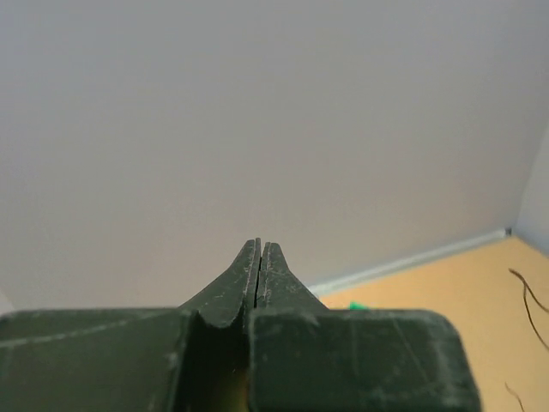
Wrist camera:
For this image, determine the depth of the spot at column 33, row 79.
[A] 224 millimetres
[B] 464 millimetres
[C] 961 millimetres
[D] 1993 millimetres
[B]

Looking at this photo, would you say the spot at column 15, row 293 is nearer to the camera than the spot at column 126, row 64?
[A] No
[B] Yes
[A]

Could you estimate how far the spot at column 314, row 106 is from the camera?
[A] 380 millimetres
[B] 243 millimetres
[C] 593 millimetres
[C]

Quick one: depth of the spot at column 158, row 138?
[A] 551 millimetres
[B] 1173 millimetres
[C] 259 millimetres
[A]

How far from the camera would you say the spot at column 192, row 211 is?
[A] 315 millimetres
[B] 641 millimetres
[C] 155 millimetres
[B]

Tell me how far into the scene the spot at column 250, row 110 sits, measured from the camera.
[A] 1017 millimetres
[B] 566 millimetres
[B]

